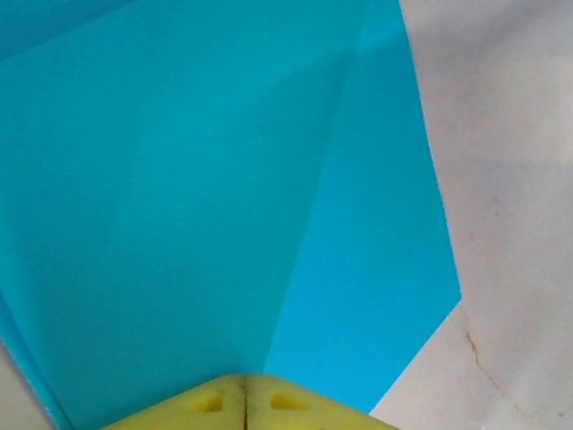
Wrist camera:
Am I right that pixel x=13, y=13 is closer to the camera than pixel x=258, y=384, or not? True or false? True
Is pixel x=543, y=422 or is pixel x=126, y=405 the farther one from the camera? pixel x=543, y=422
I'm trying to tell which is farther from the camera, pixel x=185, y=128 or pixel x=459, y=117. pixel x=459, y=117
Is pixel x=380, y=32 at less than 5 cm from the camera? True or false? False
Please determine how far apart pixel x=459, y=117 and pixel x=185, y=128 are. I need it in cm. 8.3
